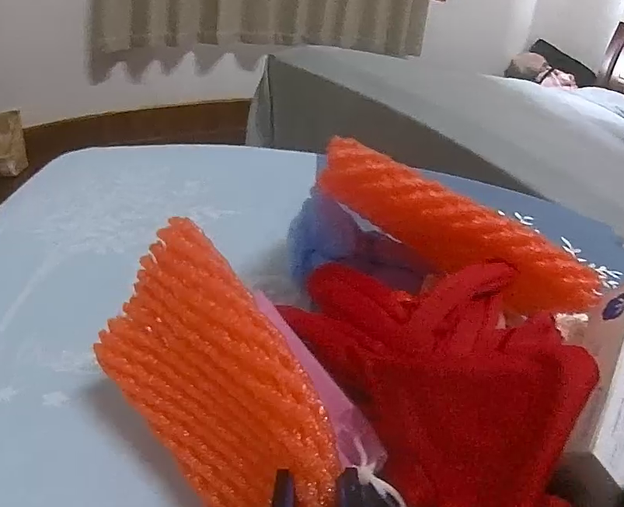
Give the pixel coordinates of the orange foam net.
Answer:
[222, 375]

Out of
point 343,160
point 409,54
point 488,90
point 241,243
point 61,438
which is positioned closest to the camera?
point 61,438

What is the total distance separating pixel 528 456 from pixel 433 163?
892 mm

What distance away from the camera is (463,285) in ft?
0.61

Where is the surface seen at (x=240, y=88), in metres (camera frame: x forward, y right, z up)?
(2.104, -0.322, 0.776)

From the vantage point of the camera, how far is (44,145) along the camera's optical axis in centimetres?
178.1

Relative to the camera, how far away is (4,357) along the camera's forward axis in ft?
0.67

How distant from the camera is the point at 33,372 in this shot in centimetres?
19.9

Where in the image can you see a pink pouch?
(315, 375)

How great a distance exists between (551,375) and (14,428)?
21.4 cm

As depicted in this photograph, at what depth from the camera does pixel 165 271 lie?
151 millimetres

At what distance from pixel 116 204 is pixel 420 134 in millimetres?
779

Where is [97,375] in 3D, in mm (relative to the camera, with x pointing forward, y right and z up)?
(203, -102, -54)

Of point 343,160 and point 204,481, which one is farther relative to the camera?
point 343,160

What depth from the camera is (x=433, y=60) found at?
8.103ft

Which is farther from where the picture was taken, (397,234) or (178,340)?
(397,234)

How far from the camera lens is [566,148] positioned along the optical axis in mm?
966

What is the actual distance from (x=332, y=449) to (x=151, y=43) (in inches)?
77.96

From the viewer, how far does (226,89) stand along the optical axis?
2.08 m
